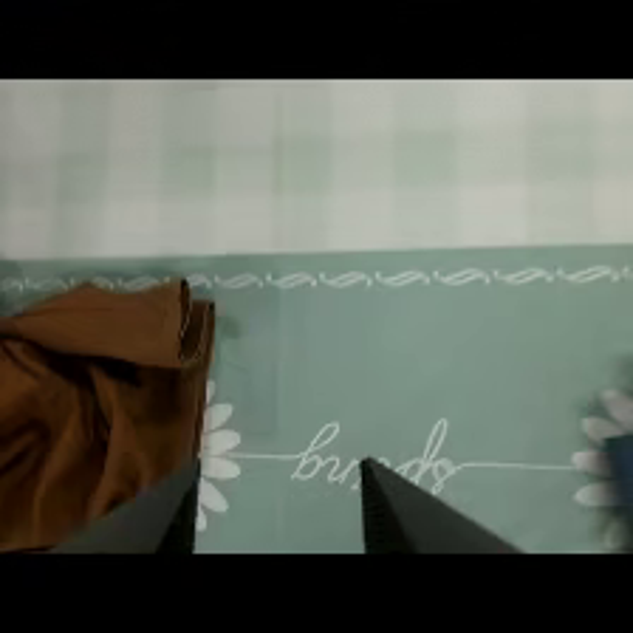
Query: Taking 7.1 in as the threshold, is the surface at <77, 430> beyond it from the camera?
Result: Yep.
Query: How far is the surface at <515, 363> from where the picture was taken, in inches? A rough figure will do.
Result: 15 in.
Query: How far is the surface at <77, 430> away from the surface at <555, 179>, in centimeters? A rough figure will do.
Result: 34 cm.
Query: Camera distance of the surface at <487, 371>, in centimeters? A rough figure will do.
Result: 38 cm.
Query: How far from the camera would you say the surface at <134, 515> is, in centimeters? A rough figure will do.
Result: 15 cm.
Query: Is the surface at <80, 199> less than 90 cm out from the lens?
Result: Yep.
